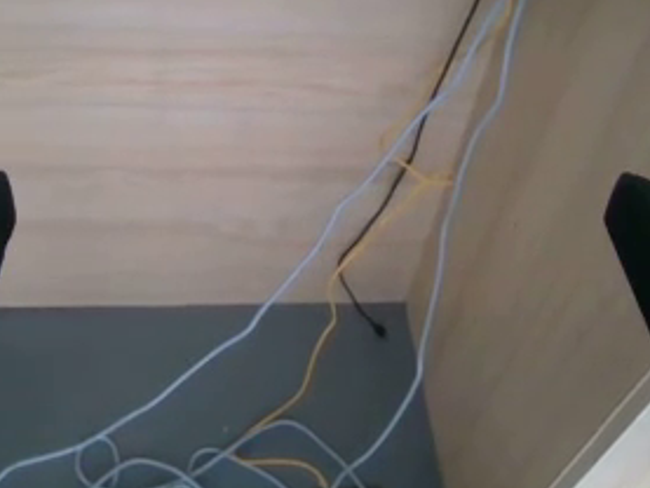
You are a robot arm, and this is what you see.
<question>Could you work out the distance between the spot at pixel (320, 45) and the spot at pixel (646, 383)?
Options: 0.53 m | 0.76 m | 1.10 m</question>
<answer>0.53 m</answer>
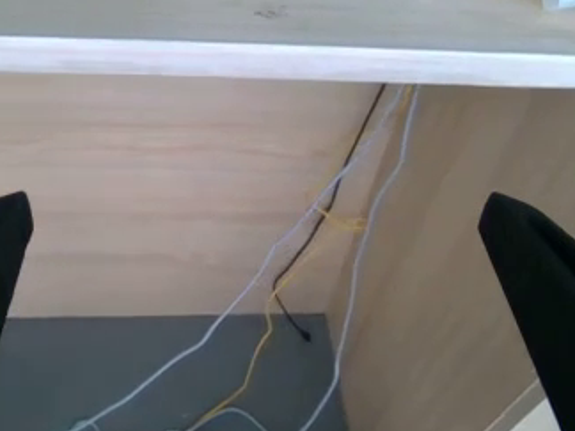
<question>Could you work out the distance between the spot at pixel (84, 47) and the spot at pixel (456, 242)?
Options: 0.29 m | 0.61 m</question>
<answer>0.61 m</answer>
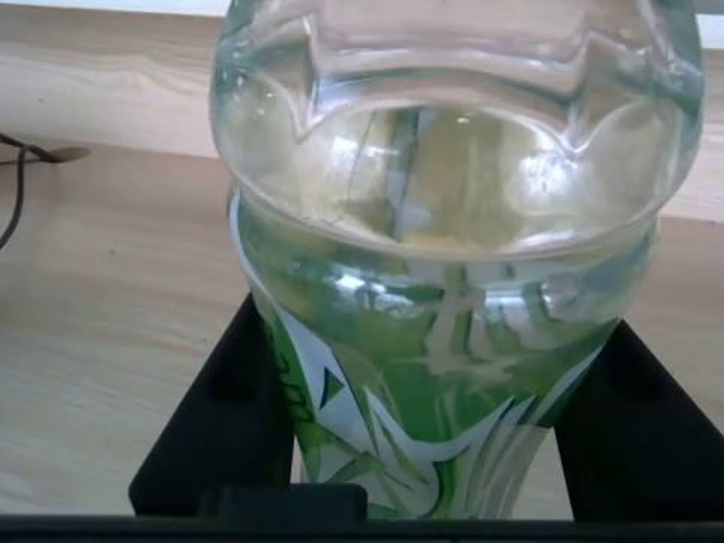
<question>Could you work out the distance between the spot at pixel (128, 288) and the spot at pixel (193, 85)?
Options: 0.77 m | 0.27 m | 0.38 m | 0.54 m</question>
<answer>0.27 m</answer>
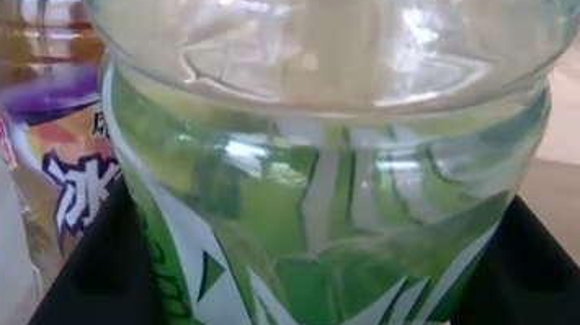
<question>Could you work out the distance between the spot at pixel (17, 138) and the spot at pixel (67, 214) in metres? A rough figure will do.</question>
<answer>0.03 m.</answer>
